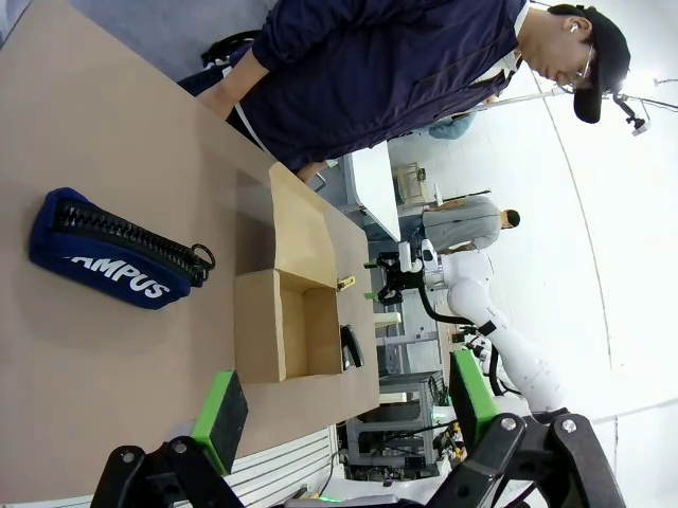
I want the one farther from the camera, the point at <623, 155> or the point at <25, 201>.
the point at <623, 155>
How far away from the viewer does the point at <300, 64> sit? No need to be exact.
roughly 68 cm
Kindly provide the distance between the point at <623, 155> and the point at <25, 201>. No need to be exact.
roughly 492 cm
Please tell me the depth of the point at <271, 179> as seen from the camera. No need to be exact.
roughly 66 cm
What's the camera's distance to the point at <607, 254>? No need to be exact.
roughly 338 cm
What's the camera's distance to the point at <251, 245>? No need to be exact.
roughly 70 cm
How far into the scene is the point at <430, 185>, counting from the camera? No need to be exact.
roughly 453 cm
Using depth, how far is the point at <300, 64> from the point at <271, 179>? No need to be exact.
roughly 25 cm
